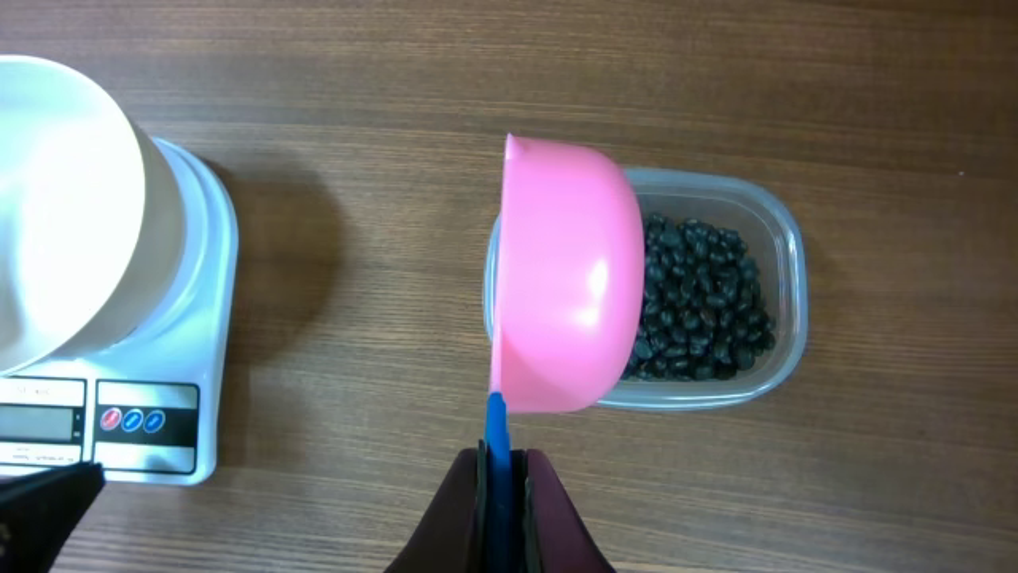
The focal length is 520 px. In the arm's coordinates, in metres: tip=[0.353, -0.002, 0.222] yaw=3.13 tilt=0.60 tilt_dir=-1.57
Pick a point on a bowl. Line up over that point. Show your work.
Bowl: pixel (726, 201)
Going straight down, the gripper lands at: (509, 405)
Gap right in the picture ≈ 0.116 m
Gap up in the picture ≈ 0.111 m
Picture right, in the arm's axes = (cos(yaw), sin(yaw)) = (cos(3.13), sin(3.13)) = (-1.000, 0.012)
Picture up, in the arm's axes = (-sin(yaw), cos(yaw)) = (-0.012, -1.000)
Move = gap right * picture right + gap up * picture up = 0.116 * (-1.000, 0.012) + 0.111 * (-0.012, -1.000) = (-0.117, -0.110) m
New position = tip + move = (0.353, -0.002) + (-0.117, -0.110) = (0.236, -0.112) m
Distance to move = sqrt((-0.117)^2 + (-0.110)^2) = 0.161 m
Lined up before moving (within 0.02 m)? 0.161 >= 0.02, so no
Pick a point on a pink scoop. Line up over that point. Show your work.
Pink scoop: pixel (570, 241)
Going straight down, the gripper lands at: (509, 405)
Gap right in the picture ≈ 0.013 m
Gap up in the picture ≈ 0.045 m
Picture right, in the arm's axes = (cos(yaw), sin(yaw)) = (cos(3.13), sin(3.13)) = (-1.000, 0.012)
Picture up, in the arm's axes = (-sin(yaw), cos(yaw)) = (-0.012, -1.000)
Move = gap right * picture right + gap up * picture up = 0.013 * (-1.000, 0.012) + 0.045 * (-0.012, -1.000) = (-0.014, -0.045) m
New position = tip + move = (0.353, -0.002) + (-0.014, -0.045) = (0.339, -0.047) m
Distance to move = sqrt((-0.014)^2 + (-0.045)^2) = 0.047 m
Lined up before moving (within 0.02 m)? 0.047 >= 0.02, so no
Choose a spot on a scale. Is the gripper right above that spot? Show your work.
Scale: pixel (115, 406)
Going straight down, the gripper lands at: (509, 405)
Gap right in the picture ≈ -0.243 m
Gap up in the picture ≈ -0.002 m
Picture right, in the arm's axes = (cos(yaw), sin(yaw)) = (cos(3.13), sin(3.13)) = (-1.000, 0.012)
Picture up, in the arm's axes = (-sin(yaw), cos(yaw)) = (-0.012, -1.000)
Move = gap right * picture right + gap up * picture up = -0.243 * (-1.000, 0.012) + (-0.002) * (-0.012, -1.000) = (0.243, -0.001) m
New position = tip + move = (0.353, -0.002) + (0.243, -0.001) = (0.596, -0.003) m
Distance to move = sqrt(0.243^2 + (-0.001)^2) = 0.243 m
Lined up (within 0.02 m)? 0.243 >= 0.02, so no
